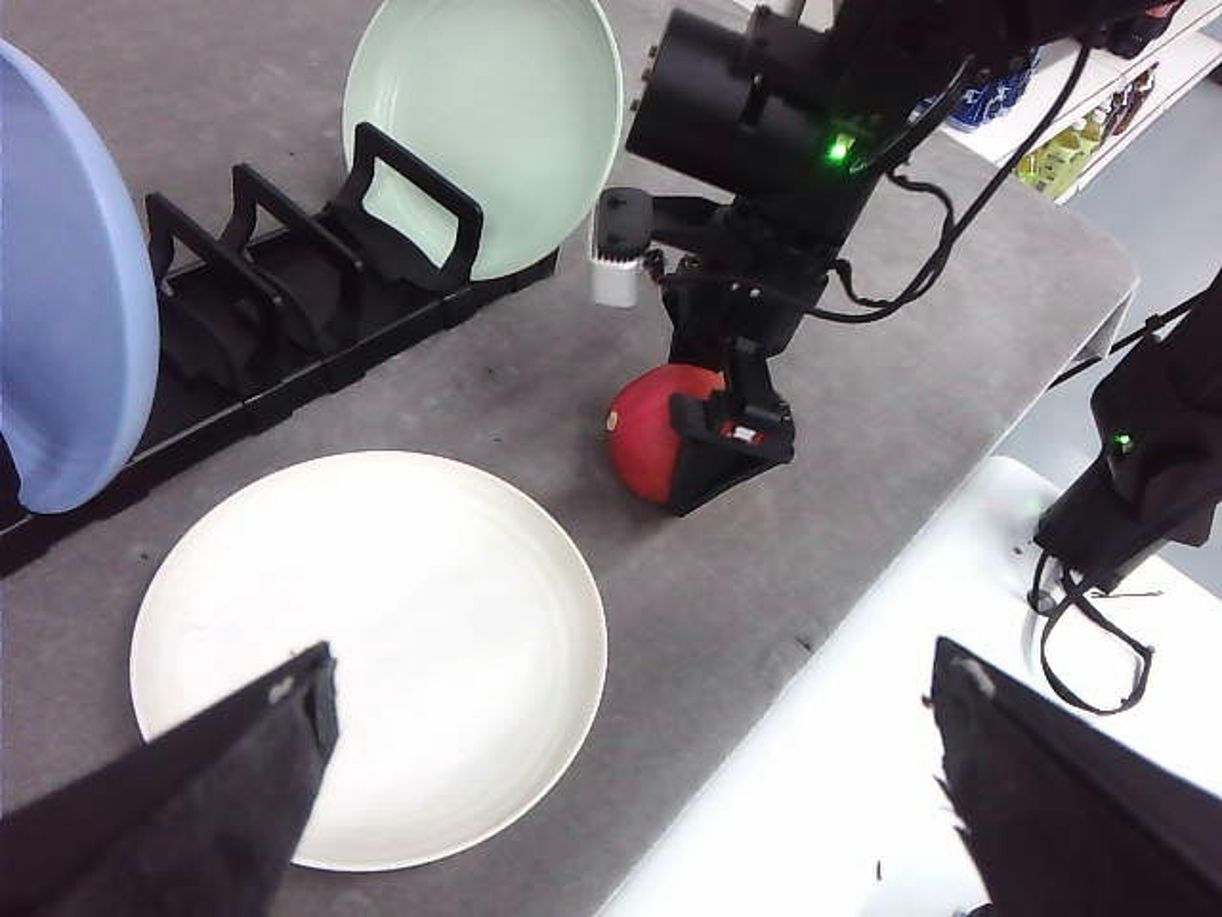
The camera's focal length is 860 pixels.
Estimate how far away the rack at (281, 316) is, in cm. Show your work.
Real span ≈ 13.2 cm
Edge pixels: (157, 193), (282, 419)
Apparent span = √((282 − 157)² + (419 − 193)²) = 258 px
Depth = focal length × real span ÷ apparent span = 860 × 13.2 ÷ 258 = 44.0 cm
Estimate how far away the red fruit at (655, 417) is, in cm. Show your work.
Real span ≈ 7.4 cm
Edge pixels: (624, 483), (682, 365)
Apparent span = √((682 − 624)² + (483 − 365)²) = 131 px
Depth = focal length × real span ÷ apparent span = 860 × 7.4 ÷ 131 = 48.6 cm
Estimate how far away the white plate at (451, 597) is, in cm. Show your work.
Real span ≈ 20.1 cm
Edge pixels: (212, 512), (545, 790)
Apparent span = √((545 − 212)² + (790 − 512)²) = 434 px
Depth = focal length × real span ÷ apparent span = 860 × 20.1 ÷ 434 = 39.8 cm
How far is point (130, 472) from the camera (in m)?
0.423
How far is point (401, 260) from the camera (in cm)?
55.5
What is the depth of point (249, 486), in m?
0.453
